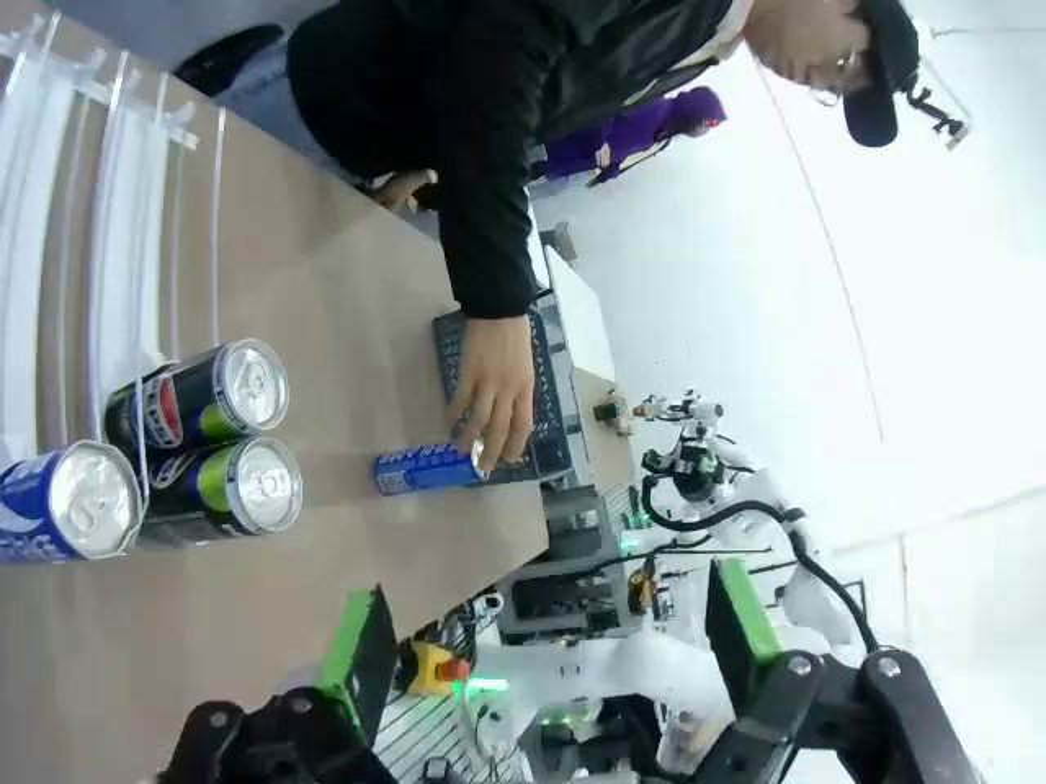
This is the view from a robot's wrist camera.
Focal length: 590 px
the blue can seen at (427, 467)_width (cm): 5.1
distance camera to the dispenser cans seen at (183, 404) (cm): 30.8
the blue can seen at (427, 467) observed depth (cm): 65.7
